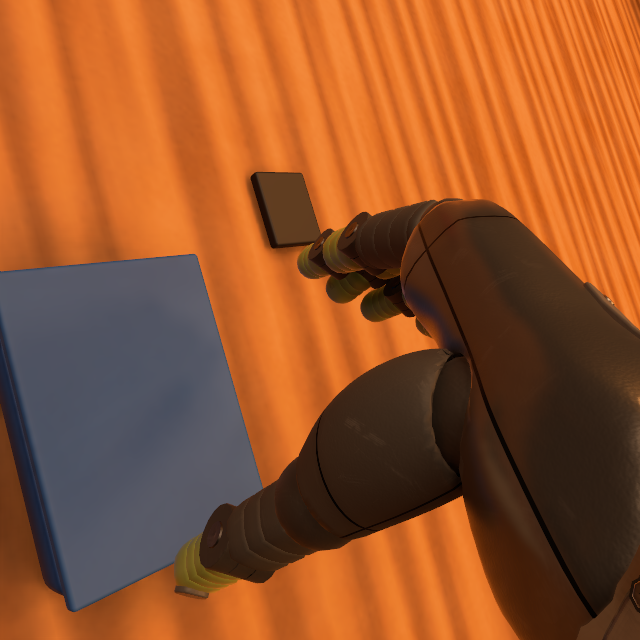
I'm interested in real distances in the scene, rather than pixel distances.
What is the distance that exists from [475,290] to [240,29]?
0.35 m

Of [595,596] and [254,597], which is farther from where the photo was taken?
[254,597]

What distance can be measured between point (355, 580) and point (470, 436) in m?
0.27

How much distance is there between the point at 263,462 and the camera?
11.99 inches

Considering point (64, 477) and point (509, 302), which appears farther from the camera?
point (64, 477)

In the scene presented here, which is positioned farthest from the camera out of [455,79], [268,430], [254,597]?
[455,79]

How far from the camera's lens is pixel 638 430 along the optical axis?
0.233ft

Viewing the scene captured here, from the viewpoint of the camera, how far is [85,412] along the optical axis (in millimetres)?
216

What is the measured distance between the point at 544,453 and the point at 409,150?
1.403 ft

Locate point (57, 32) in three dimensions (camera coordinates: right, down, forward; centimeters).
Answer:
(-14.1, -15.5, 29.5)

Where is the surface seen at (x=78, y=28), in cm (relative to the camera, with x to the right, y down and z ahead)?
(-13.4, -16.1, 30.3)

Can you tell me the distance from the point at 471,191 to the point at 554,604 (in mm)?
483

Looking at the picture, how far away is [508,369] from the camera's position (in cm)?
8.7

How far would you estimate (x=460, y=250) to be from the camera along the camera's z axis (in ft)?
0.38

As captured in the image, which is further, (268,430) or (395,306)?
(268,430)

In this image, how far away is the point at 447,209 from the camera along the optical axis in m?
0.13

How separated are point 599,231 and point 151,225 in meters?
0.58

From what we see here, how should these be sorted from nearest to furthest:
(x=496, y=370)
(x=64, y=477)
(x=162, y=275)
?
(x=496, y=370) < (x=64, y=477) < (x=162, y=275)

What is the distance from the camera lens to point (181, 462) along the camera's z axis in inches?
9.24

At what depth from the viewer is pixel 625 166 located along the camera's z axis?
79.1 centimetres

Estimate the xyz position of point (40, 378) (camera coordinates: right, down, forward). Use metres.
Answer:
(-0.107, 0.022, 0.209)

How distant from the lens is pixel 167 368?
0.793 feet

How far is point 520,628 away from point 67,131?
0.972 ft
